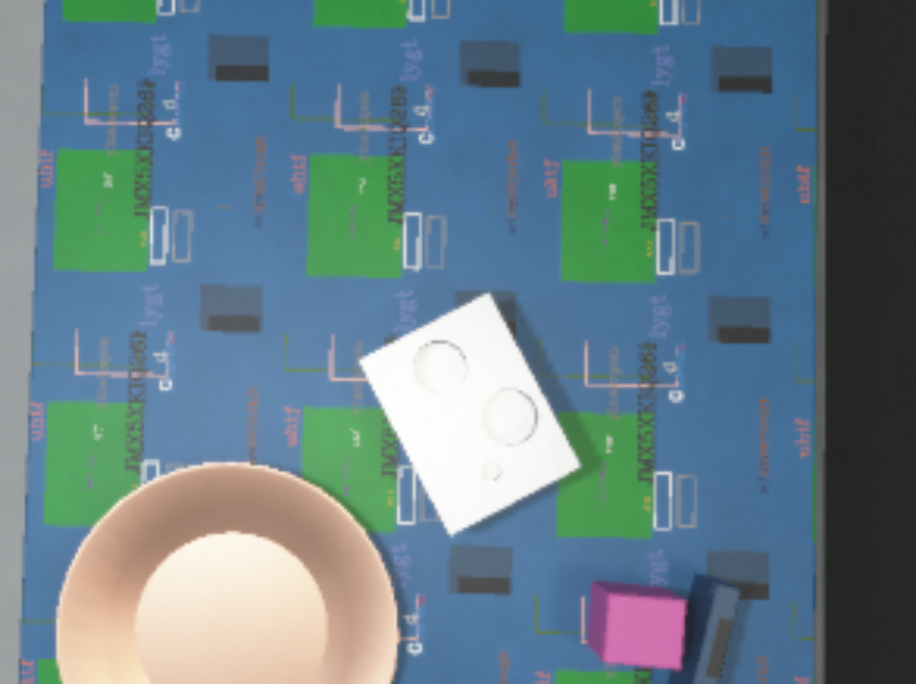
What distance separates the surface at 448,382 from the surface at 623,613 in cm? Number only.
19.7

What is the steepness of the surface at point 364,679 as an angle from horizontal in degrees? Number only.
25

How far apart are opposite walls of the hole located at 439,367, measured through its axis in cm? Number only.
3.8

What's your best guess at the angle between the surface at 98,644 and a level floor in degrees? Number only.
24

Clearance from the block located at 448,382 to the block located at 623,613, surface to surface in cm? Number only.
8.4

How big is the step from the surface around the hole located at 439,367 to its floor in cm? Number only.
2.5

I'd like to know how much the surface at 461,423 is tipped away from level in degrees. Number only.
0

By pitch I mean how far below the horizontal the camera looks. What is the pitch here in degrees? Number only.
84

